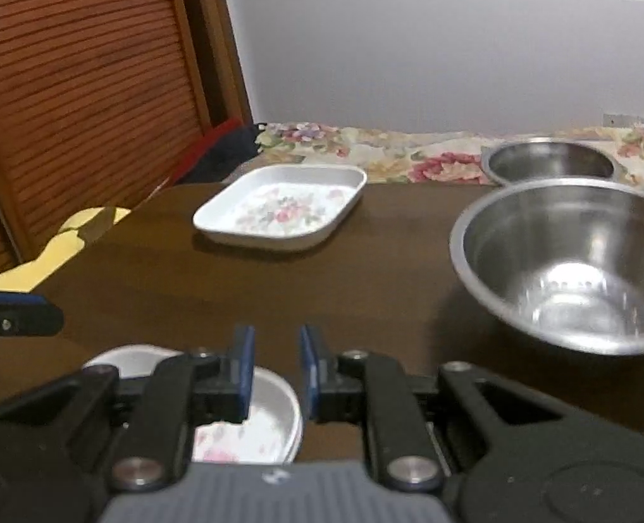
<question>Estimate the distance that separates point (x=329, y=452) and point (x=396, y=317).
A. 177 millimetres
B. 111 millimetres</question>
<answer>B</answer>
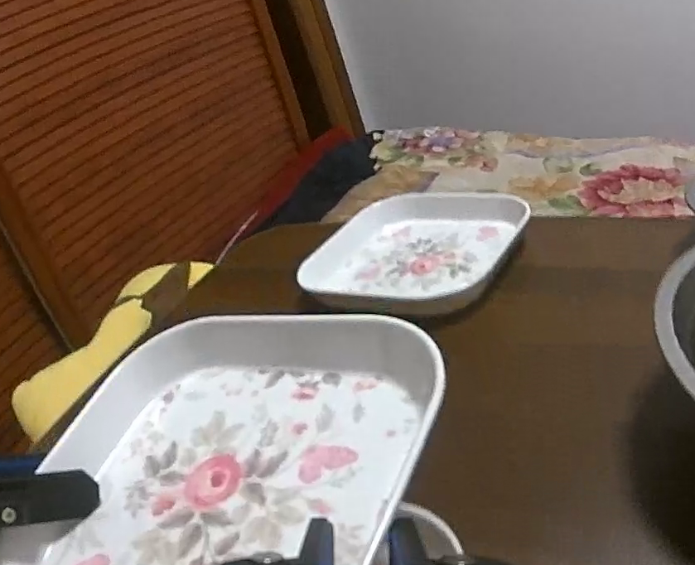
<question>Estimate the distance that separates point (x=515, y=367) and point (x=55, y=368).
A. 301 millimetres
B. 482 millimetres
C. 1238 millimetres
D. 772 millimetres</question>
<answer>B</answer>
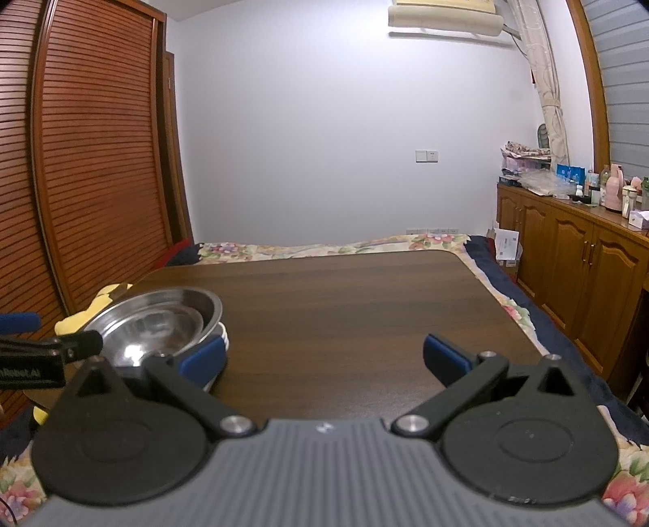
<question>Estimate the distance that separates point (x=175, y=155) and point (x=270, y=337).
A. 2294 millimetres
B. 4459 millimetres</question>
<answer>A</answer>
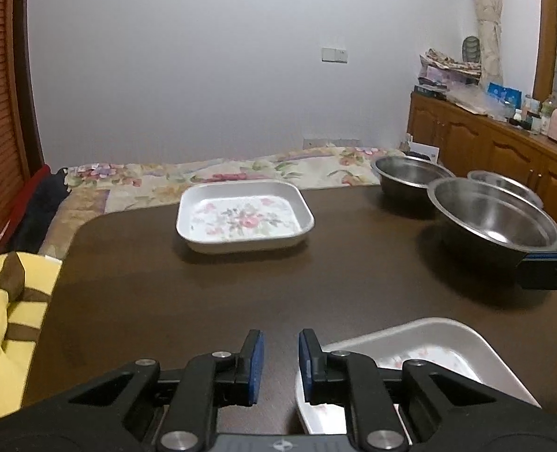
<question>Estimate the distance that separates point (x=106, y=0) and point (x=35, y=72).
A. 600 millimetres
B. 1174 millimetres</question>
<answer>A</answer>
